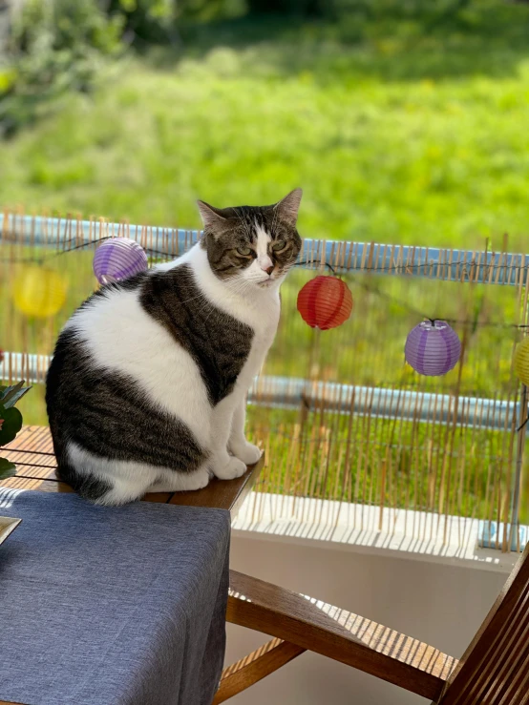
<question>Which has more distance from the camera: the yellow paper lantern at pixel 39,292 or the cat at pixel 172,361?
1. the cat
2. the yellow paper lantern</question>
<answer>2</answer>
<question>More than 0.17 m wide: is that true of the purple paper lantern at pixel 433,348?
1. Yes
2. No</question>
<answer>2</answer>
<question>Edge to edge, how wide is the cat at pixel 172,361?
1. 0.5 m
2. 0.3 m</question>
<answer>2</answer>
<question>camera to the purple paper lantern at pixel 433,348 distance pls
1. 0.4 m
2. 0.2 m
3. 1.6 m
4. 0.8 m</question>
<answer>3</answer>
